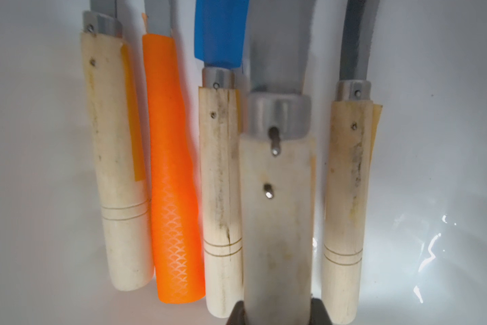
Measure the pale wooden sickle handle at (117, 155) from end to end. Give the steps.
Real size ≈ 12.9 cm
Edges: (103, 34), (134, 289)
Size in the image = √((134 - 103)² + (289 - 34)²) = 257 px
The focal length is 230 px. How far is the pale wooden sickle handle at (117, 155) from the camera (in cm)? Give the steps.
Distance = focal length · real size / size in the image = 230 · 12.9 / 257 = 11.5 cm
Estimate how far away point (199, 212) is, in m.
0.144
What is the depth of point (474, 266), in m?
0.131
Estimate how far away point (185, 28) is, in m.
0.116
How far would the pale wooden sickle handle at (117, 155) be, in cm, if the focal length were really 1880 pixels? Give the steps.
Distance = focal length · real size / size in the image = 1880 · 12.9 / 257 = 94.4 cm
